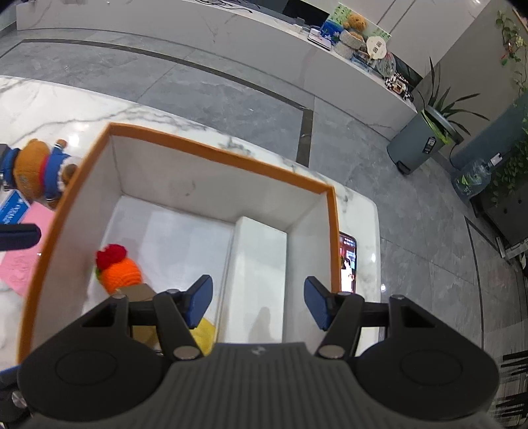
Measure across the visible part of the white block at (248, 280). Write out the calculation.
Real size ≈ 6.3 cm
Edges: (225, 279), (285, 283)
Size in pixels = sqrt((285 - 225)^2 + (283 - 279)^2) = 60 px
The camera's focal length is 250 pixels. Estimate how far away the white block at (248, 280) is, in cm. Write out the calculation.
Distance = focal length * real size / size in pixels = 250 * 6.3 / 60 = 26.2 cm
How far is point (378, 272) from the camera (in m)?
0.36
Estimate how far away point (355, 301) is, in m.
0.09
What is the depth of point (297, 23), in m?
1.16
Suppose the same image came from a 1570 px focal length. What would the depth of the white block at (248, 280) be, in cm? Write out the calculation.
Distance = focal length * real size / size in pixels = 1570 * 6.3 / 60 = 164.8 cm
